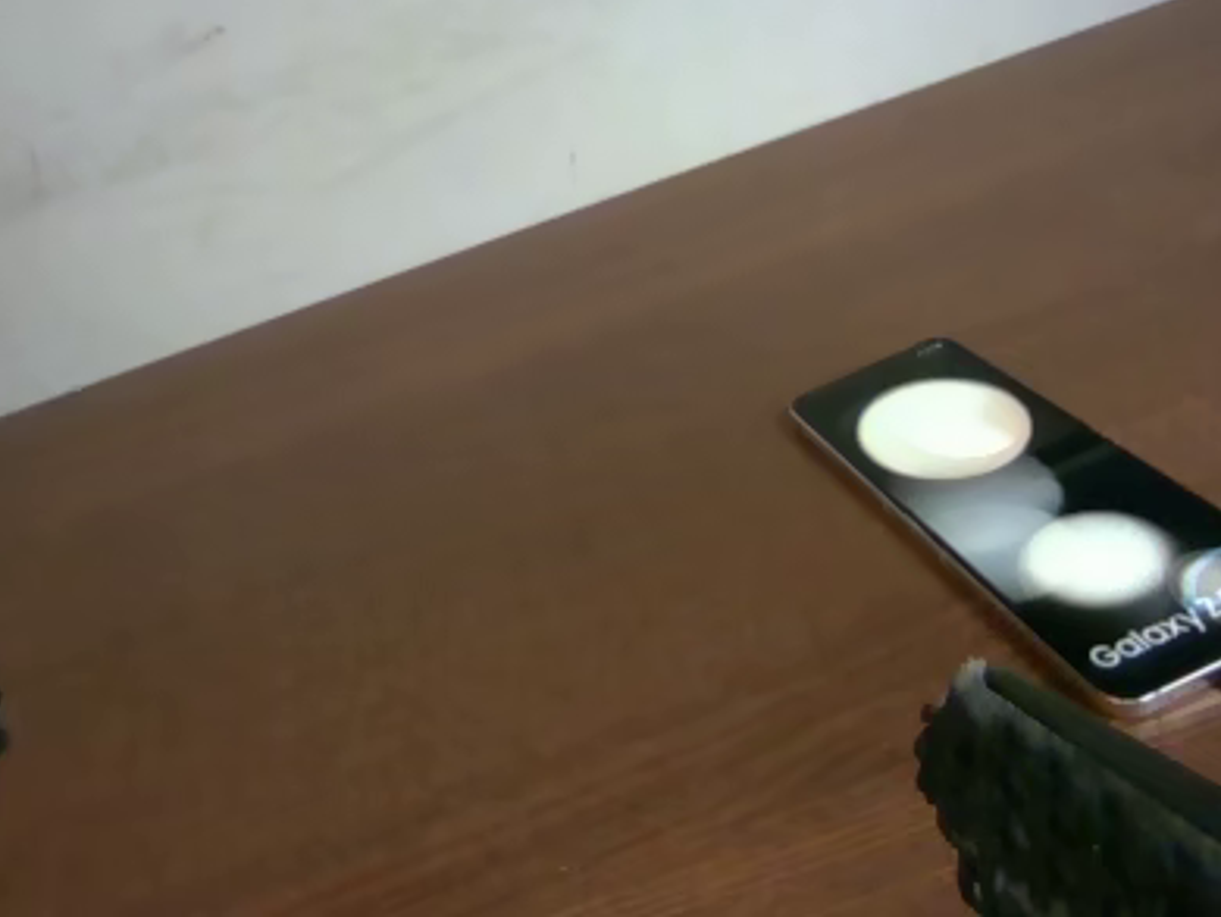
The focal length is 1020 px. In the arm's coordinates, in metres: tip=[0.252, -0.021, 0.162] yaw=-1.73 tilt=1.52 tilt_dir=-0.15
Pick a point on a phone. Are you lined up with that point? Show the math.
Phone: pixel (1147, 586)
Where the gripper would land if it went straight down: below the image
Error right in the image ≈ 0.139 m
Error up in the image ≈ 0.146 m
Image right, in the arm's axes = (cos(yaw), sin(yaw)) = (cos(-1.73), sin(-1.73)) = (-0.159, -0.987)
Image up, in the arm's axes = (-sin(yaw), cos(yaw)) = (0.987, -0.159)
Move = error right × image right + error up × image up = 0.139 × (-0.159, -0.987) + 0.146 × (0.987, -0.159) = (0.122, -0.160) m
Goal = tip + move = (0.252, -0.021) + (0.122, -0.160) = (0.374, -0.181) m
Distance to move = √(0.122² + (-0.160)²) = 0.201 m
Lined up (within 0.02 m)? 0.201 ≥ 0.02, so no
